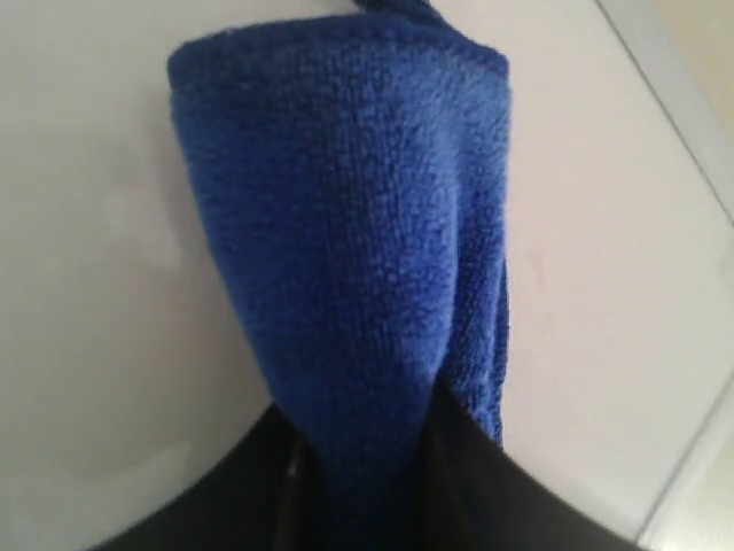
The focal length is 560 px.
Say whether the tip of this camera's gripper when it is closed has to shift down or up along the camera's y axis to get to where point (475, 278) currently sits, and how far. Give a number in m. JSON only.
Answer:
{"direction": "up", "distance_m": 0.028}

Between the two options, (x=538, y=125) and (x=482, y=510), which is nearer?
(x=482, y=510)

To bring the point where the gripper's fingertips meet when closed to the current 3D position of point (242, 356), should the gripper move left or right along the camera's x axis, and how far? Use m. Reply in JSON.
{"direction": "left", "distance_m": 0.029}

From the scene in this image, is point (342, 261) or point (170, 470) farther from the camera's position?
point (170, 470)

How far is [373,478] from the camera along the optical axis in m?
0.085

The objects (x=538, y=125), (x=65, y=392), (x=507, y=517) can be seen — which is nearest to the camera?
(x=507, y=517)

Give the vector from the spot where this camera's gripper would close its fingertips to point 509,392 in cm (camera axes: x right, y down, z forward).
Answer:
(4.0, 0.7, 4.5)

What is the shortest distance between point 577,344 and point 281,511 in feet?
0.447

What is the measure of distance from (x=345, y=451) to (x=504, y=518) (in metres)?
0.029

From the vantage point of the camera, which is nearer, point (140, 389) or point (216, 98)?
point (216, 98)

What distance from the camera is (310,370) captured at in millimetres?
81

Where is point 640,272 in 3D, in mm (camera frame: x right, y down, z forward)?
(89, 6, 185)

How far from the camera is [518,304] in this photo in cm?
16.3

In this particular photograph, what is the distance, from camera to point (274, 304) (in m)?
0.080

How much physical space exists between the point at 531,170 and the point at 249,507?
124mm

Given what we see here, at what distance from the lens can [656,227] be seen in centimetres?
18.6

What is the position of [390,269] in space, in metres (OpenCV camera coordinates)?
(0.004, 0.002, 0.080)

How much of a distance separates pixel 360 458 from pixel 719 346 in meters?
0.184

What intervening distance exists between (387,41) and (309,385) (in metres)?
0.049

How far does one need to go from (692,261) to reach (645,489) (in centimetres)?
8.2

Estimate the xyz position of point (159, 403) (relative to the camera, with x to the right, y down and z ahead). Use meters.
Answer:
(-0.044, 0.032, 0.121)

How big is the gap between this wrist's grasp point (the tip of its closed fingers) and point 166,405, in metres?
0.044

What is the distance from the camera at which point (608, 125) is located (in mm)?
170

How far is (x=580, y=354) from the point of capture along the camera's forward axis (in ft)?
0.583

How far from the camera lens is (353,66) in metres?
0.074

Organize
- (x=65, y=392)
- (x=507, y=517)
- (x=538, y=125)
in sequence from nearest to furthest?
1. (x=507, y=517)
2. (x=65, y=392)
3. (x=538, y=125)

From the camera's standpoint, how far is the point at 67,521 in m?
0.115
